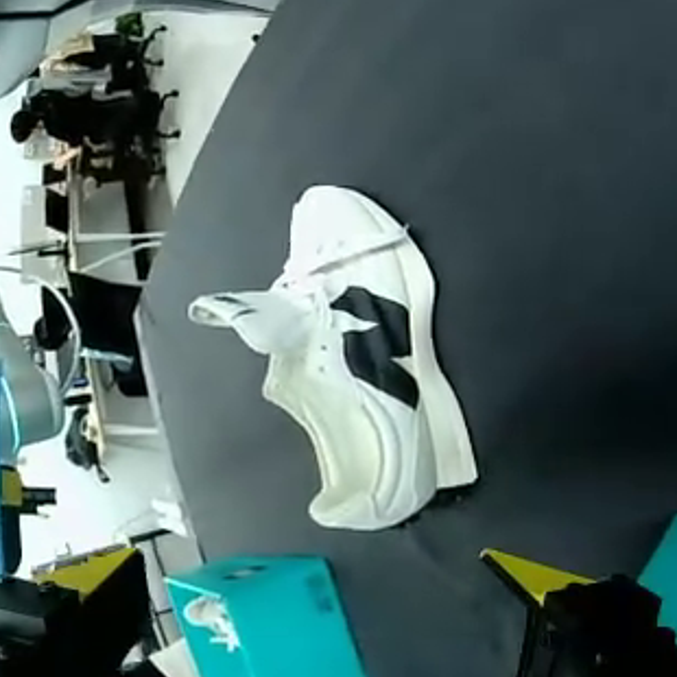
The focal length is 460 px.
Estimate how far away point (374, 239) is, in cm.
33.6
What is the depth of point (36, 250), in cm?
294.1
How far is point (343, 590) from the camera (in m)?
0.516
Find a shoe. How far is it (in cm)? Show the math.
Pixel: (343, 324)
Endpoints: (288, 256), (433, 495)
Span in the image = √((433 - 288)² + (495 - 256)²) = 280 px
Real span ≈ 21.4 cm
Depth = focal length · real span / span in the image = 460 · 21.4 / 280 = 35.2 cm
